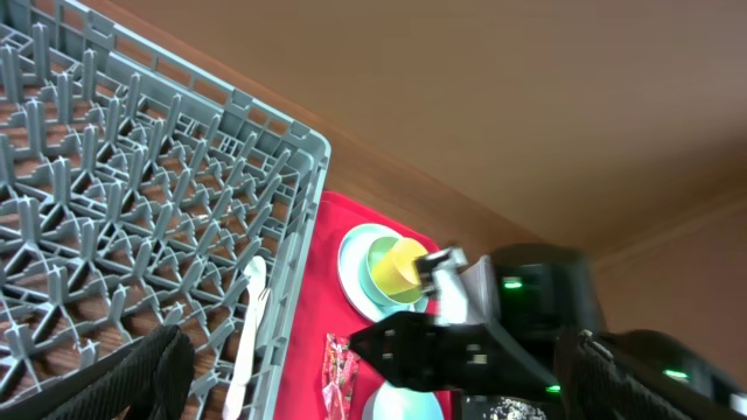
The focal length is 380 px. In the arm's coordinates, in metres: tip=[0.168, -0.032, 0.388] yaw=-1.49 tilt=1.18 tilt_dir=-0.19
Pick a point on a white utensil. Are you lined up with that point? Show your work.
White utensil: at (255, 310)
Going straight down, the gripper lands: below the picture
Gap right in the picture ≈ 0.069 m
Gap up in the picture ≈ 0.149 m
Picture right, in the arm's axes = (cos(yaw), sin(yaw)) = (cos(-1.49), sin(-1.49)) = (0.081, -0.997)
Picture up, in the arm's axes = (-sin(yaw), cos(yaw)) = (0.997, 0.081)
Move = gap right · picture right + gap up · picture up = 0.069 · (0.081, -0.997) + 0.149 · (0.997, 0.081) = (0.154, -0.057) m
Target = tip + move = (0.168, -0.032) + (0.154, -0.057) = (0.322, -0.089) m
Distance to move = √(0.154² + (-0.057)²) = 0.164 m
Lined up (within 0.02 m)? 0.164 ≥ 0.02, so no
